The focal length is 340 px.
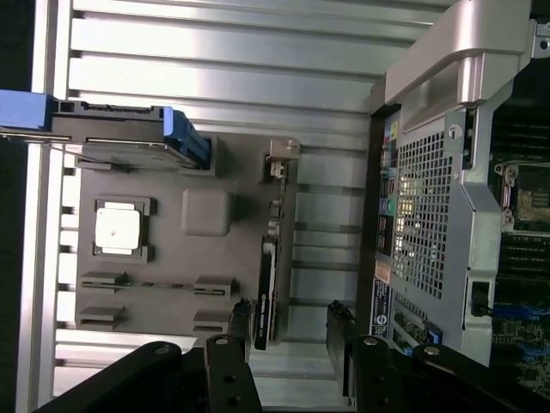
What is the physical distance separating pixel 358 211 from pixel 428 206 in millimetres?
118

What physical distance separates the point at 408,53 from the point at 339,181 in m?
0.139

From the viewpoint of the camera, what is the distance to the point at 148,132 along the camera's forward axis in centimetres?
19.3

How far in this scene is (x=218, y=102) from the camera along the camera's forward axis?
1.146 feet

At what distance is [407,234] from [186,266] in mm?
214

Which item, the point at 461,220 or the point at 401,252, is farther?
the point at 401,252

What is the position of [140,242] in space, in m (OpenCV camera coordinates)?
(-0.131, 0.031, 0.331)

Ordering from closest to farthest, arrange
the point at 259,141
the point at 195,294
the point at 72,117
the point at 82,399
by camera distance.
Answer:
the point at 82,399 < the point at 72,117 < the point at 195,294 < the point at 259,141

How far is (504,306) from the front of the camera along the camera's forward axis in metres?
0.342

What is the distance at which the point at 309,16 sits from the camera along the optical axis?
34.9cm

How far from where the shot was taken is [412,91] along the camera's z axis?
281mm

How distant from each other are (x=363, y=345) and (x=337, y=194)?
265 millimetres

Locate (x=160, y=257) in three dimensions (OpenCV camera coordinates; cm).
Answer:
(-11.6, 4.8, 34.4)

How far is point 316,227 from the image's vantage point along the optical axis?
1.171 feet

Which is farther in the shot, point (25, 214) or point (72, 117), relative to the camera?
point (25, 214)

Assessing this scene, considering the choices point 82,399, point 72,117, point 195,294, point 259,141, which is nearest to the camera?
point 82,399

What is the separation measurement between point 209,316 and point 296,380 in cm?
11.9

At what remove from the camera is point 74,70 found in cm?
34.5

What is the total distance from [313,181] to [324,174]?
0.045 ft

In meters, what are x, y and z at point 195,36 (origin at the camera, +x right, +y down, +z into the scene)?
(-0.081, -0.179, 0.347)

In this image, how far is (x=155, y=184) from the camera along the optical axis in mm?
341

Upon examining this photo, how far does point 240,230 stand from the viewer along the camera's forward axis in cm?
34.8

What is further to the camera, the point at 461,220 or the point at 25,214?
the point at 25,214
